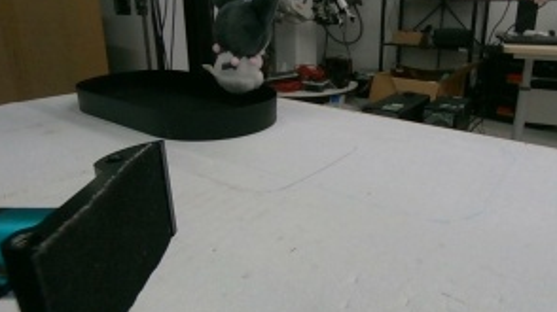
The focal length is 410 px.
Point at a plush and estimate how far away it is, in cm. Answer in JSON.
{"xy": [245, 19], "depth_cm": 45.5}
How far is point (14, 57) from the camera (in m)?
1.698
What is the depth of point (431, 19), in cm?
325.5
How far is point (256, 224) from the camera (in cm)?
26.0
